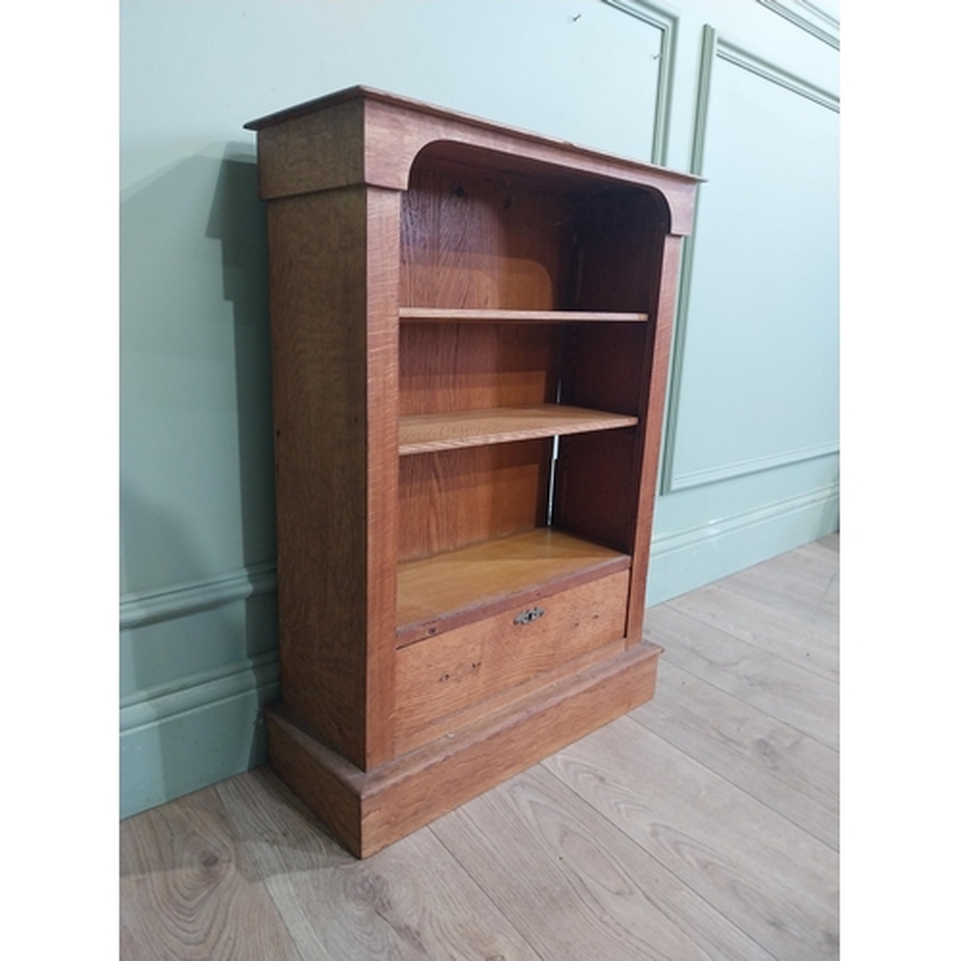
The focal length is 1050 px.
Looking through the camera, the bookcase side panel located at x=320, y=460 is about 149.6 centimetres away.
